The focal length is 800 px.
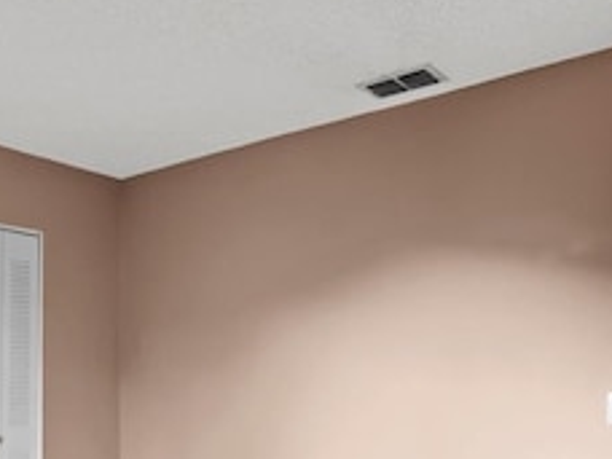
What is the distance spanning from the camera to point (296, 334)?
156 inches

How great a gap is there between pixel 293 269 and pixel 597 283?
1.37 metres

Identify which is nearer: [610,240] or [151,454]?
[610,240]

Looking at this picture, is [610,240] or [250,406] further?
[250,406]

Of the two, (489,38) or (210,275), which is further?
(210,275)

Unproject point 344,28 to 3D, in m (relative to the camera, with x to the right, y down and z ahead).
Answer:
(0.11, -0.68, 3.03)

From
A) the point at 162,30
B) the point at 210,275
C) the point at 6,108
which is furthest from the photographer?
the point at 210,275

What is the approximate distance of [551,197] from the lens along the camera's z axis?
11.1ft

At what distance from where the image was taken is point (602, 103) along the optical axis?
132 inches

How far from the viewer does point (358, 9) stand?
2.90 m

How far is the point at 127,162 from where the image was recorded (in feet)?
14.7

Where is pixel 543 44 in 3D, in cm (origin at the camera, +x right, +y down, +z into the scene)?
(83, -64, 328)

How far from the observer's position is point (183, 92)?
3.52 meters

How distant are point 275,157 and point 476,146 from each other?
104cm

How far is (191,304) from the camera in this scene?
4356 mm

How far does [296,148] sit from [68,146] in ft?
3.83

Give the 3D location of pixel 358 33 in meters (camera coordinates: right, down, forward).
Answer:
(0.16, -0.67, 3.08)

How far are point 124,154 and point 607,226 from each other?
93.1 inches

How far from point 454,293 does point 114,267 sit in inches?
82.1

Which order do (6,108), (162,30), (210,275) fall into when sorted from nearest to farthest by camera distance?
(162,30) < (6,108) < (210,275)

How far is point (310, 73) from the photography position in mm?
3411

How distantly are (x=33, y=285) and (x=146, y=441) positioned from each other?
110 cm

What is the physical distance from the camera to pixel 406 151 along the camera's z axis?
377 centimetres
